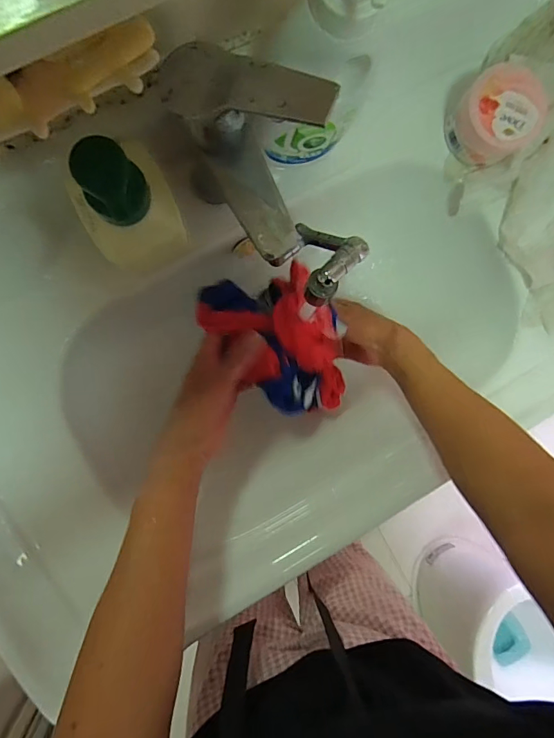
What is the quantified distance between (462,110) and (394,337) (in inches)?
9.62

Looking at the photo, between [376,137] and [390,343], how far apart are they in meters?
0.250

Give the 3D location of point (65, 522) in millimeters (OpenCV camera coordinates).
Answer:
(-223, 161, 448)

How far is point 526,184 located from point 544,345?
188mm

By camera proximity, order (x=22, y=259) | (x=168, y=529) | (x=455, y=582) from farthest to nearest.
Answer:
1. (x=455, y=582)
2. (x=22, y=259)
3. (x=168, y=529)

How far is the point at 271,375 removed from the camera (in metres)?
0.417

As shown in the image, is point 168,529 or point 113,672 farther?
point 168,529

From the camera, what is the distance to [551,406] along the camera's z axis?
0.501 m

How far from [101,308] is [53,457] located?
16.6 centimetres

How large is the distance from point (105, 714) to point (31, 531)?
217mm

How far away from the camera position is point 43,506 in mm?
446

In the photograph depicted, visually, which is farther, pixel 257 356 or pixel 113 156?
pixel 257 356

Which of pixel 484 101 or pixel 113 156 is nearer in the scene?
pixel 113 156

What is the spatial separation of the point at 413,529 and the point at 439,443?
3.536ft

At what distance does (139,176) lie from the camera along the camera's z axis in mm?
309

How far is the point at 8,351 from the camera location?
434 millimetres

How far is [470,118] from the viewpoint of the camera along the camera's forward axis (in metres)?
0.440

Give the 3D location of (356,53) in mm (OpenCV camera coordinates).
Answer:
(56, -222, 301)

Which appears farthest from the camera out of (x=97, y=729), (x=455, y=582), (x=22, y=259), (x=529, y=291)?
(x=455, y=582)

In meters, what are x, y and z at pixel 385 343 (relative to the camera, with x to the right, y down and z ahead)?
(0.122, -0.028, 0.479)

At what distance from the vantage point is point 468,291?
1.805ft

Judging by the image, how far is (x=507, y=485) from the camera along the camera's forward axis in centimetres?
35.3

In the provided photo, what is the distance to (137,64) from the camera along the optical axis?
217 mm
